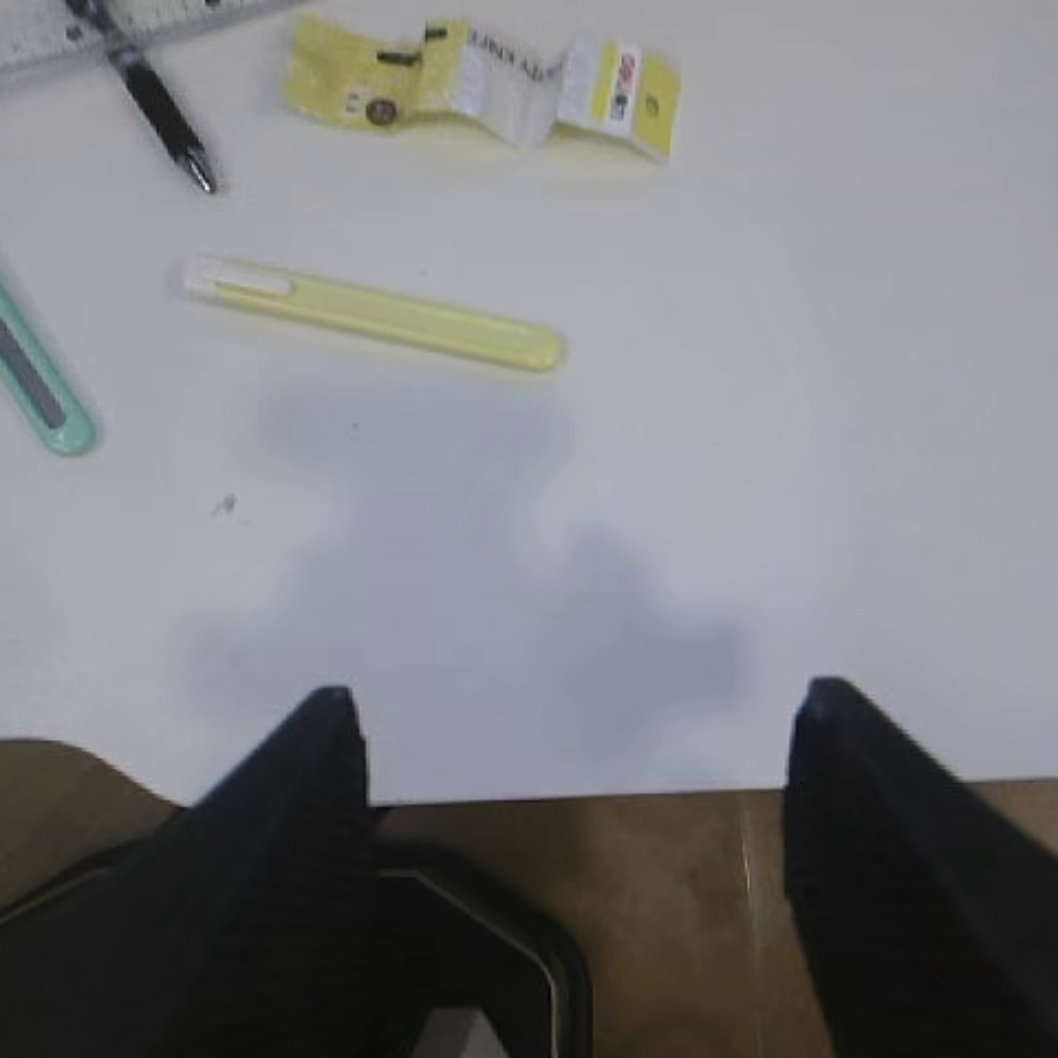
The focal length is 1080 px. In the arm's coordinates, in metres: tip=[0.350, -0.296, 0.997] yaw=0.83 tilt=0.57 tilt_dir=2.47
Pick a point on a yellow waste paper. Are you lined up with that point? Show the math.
Yellow waste paper: at (611, 87)
Where the gripper would land: (588, 670)
Offset right in the picture ≈ 0.010 m
Offset up in the picture ≈ 0.197 m
Picture right, in the arm's axes = (cos(yaw), sin(yaw)) = (cos(0.83), sin(0.83)) = (0.675, 0.738)
Picture up, in the arm's axes = (-sin(yaw), cos(yaw)) = (-0.738, 0.675)
Move = offset right × picture right + offset up × picture up = 0.010 × (0.675, 0.738) + 0.197 × (-0.738, 0.675) = (-0.139, 0.140) m
Target = tip + move = (0.350, -0.296) + (-0.139, 0.140) = (0.211, -0.156) m
Distance to move = √((-0.139)² + 0.140²) = 0.197 m
Lined up (within 0.02 m)? 0.197 ≥ 0.02, so no
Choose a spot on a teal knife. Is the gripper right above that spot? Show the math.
Teal knife: at (25, 364)
Where the gripper would land: (588, 670)
Offset right in the picture ≈ -0.186 m
Offset up in the picture ≈ 0.102 m
Picture right, in the arm's axes = (cos(yaw), sin(yaw)) = (cos(0.83), sin(0.83)) = (0.675, 0.738)
Picture up, in the arm's axes = (-sin(yaw), cos(yaw)) = (-0.738, 0.675)
Move = offset right × picture right + offset up × picture up = -0.186 × (0.675, 0.738) + 0.102 × (-0.738, 0.675) = (-0.201, -0.068) m
Target = tip + move = (0.350, -0.296) + (-0.201, -0.068) = (0.149, -0.364) m
Distance to move = √((-0.201)² + (-0.068)²) = 0.212 m
Lined up (within 0.02 m)? 0.212 ≥ 0.02, so no
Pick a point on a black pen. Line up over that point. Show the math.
Black pen: at (157, 104)
Where the gripper would land: (588, 670)
Offset right in the picture ≈ -0.150 m
Offset up in the picture ≈ 0.200 m
Picture right, in the arm's axes = (cos(yaw), sin(yaw)) = (cos(0.83), sin(0.83)) = (0.675, 0.738)
Picture up, in the arm's axes = (-sin(yaw), cos(yaw)) = (-0.738, 0.675)
Move = offset right × picture right + offset up × picture up = -0.150 × (0.675, 0.738) + 0.200 × (-0.738, 0.675) = (-0.249, 0.024) m
Target = tip + move = (0.350, -0.296) + (-0.249, 0.024) = (0.101, -0.272) m
Distance to move = √((-0.249)² + 0.024²) = 0.250 m
Already lined up (within 0.02 m)? 0.250 ≥ 0.02, so no
